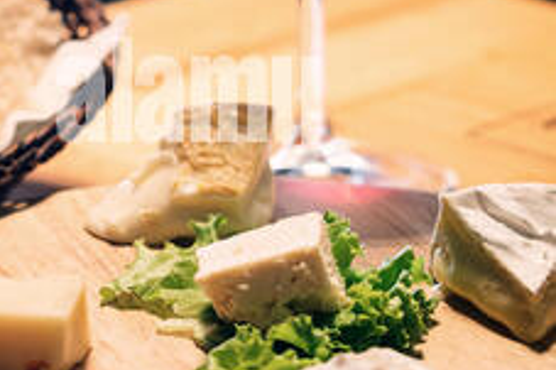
1. Which would the camera see as farther away: the yellow cheese cube near (8, 327) or pixel (6, 62)?
pixel (6, 62)
2. Range to the curly lettuce near (290, 339) in mm? Just the number.
596
3. I want to know how far the yellow cheese cube near (8, 327) is from the curly lettuce near (290, 339). (Unit: mm) Just the number.
74
4. What's farther from the viewpoint: pixel (226, 28) or pixel (478, 349)?
pixel (226, 28)
5. Please report the distance between the lens and pixel (471, 138). (Unit: mm) Just the number.
798
6. Please compute the straight-line distance between pixel (471, 138) and pixel (478, 349). (Unit: mm) Just the number.
197
7. What distance is there between pixel (226, 28) and pixel (6, 62) in mm? Just the number.
212
